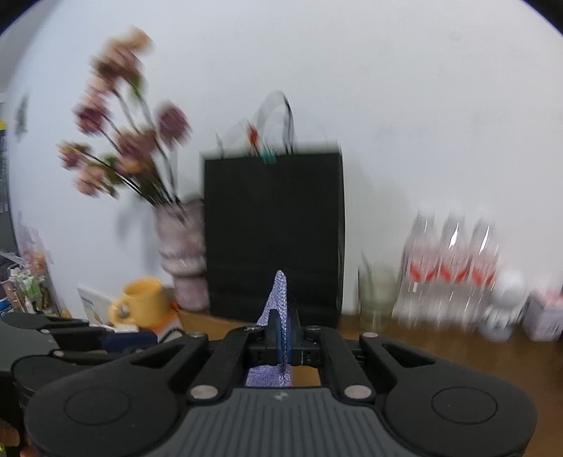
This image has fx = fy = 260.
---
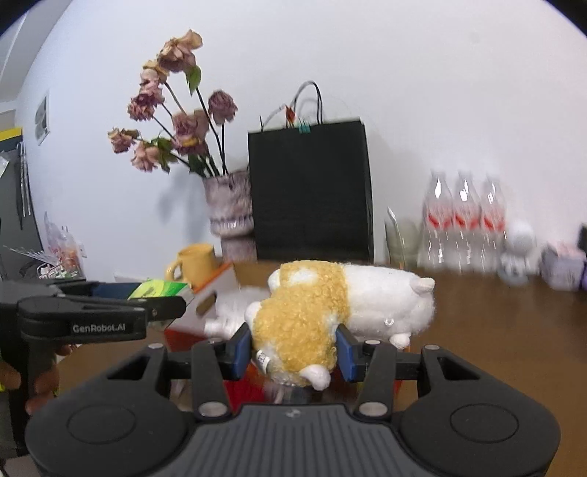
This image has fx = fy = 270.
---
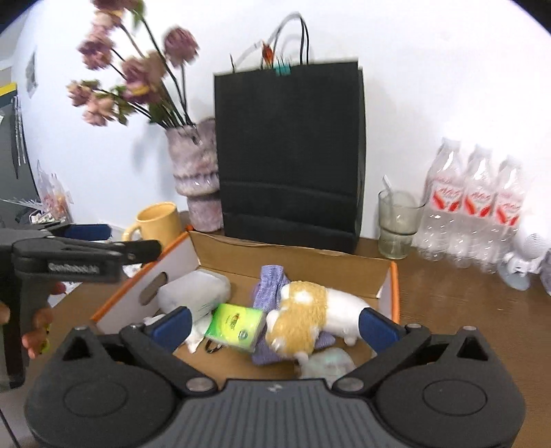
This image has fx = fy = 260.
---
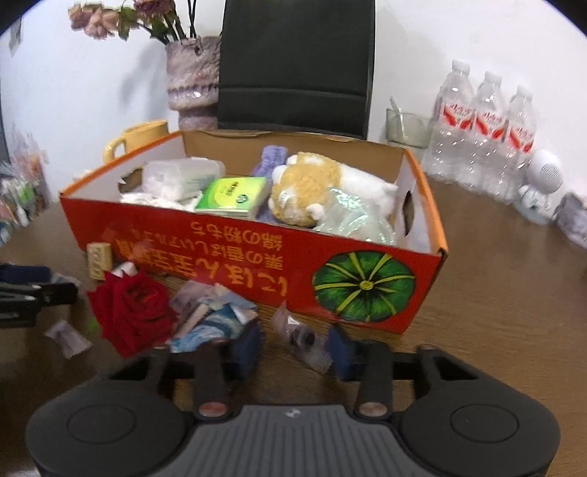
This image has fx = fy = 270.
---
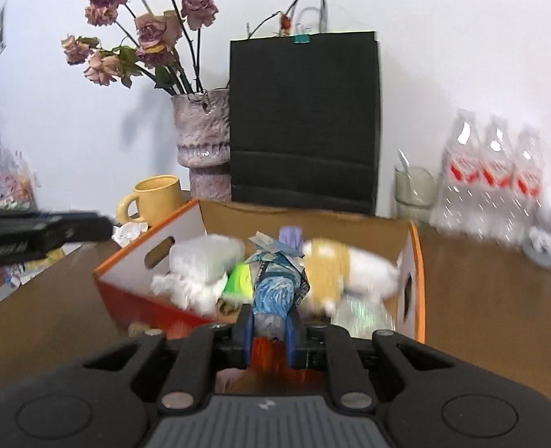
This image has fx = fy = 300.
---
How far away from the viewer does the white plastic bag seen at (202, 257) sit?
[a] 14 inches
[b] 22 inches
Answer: a
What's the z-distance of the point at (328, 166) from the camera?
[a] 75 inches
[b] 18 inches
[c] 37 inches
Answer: b
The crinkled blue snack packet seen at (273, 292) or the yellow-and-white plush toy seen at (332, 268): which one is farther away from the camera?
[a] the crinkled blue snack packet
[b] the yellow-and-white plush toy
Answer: b
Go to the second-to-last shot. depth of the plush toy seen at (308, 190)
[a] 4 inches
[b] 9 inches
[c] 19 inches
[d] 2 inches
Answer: b
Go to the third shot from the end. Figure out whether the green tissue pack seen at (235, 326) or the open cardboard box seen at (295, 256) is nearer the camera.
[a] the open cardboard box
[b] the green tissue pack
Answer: b
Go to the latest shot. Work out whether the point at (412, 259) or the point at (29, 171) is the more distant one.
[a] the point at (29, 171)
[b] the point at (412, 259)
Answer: a
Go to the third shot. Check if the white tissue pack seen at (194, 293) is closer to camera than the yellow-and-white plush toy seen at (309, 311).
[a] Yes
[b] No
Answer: b
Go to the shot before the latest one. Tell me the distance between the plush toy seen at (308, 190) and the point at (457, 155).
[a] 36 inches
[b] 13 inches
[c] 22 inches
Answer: b
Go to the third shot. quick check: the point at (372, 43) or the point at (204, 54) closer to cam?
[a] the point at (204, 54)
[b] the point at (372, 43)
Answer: b
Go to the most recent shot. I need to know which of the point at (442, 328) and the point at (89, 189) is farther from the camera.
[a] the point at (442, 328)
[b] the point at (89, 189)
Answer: b
